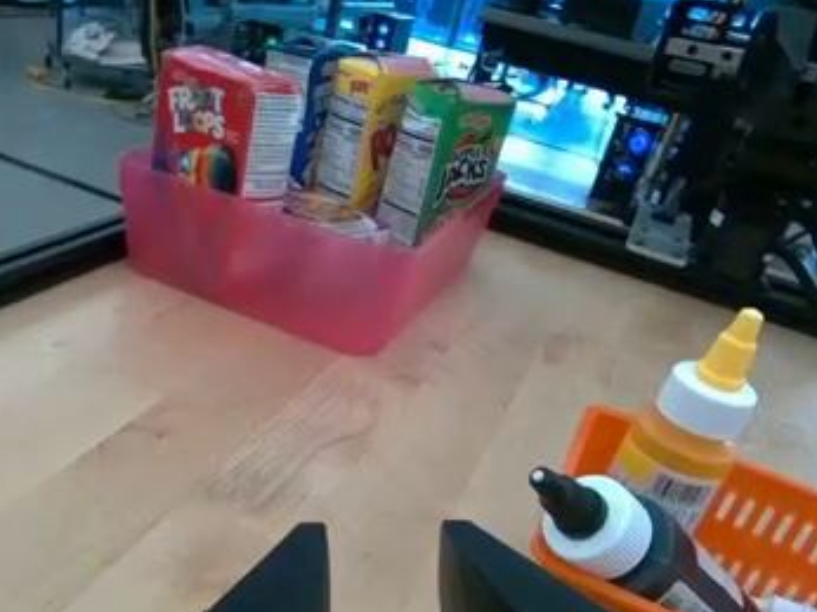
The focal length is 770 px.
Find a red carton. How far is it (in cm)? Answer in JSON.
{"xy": [225, 102], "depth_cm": 40.7}
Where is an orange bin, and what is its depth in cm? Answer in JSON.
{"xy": [808, 549], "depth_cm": 28.6}
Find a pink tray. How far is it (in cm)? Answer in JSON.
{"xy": [341, 289], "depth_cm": 40.5}
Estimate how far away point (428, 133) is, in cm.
50.0
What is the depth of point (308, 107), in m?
0.54
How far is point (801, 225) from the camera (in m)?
0.60
